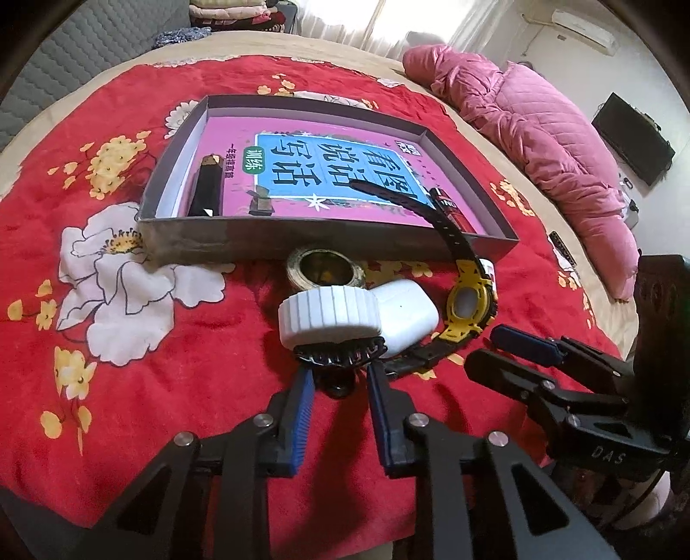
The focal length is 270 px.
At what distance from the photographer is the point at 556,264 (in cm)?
30.4

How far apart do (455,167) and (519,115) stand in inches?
25.29

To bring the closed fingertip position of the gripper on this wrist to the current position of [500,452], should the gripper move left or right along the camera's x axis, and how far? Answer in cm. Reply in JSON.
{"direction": "right", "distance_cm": 4.5}

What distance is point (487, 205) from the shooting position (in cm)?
24.3

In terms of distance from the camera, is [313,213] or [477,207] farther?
[477,207]

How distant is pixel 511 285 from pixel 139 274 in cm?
30.6

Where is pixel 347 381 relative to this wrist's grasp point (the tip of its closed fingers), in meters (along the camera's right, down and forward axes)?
(0.003, 0.005, -0.005)

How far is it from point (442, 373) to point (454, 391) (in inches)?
0.58

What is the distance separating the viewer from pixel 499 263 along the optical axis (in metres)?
0.237

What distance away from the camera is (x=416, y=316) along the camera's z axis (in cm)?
16.0

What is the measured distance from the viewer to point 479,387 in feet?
0.507

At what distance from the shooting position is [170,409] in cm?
9.7

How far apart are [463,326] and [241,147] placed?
0.803 feet

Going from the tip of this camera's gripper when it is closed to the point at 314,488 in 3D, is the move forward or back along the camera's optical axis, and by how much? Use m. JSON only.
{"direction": "back", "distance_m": 0.031}

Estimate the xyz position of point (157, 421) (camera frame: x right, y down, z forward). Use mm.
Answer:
(-86, 56, 91)

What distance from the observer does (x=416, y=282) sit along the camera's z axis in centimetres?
19.1

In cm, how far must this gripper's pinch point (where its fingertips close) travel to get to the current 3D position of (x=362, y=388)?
1.6

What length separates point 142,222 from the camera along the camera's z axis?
105 millimetres

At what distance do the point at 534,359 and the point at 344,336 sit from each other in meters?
0.145

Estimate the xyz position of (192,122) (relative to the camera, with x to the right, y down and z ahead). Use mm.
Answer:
(-145, -173, 183)

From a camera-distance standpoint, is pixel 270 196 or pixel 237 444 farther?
pixel 270 196

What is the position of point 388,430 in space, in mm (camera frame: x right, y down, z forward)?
(15, 40, 75)

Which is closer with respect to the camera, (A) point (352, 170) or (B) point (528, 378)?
(B) point (528, 378)

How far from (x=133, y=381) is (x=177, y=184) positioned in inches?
5.68

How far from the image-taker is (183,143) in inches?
6.61

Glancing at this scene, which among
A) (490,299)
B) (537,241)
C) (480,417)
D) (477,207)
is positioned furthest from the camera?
(537,241)

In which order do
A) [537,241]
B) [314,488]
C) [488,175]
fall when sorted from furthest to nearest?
1. [488,175]
2. [537,241]
3. [314,488]
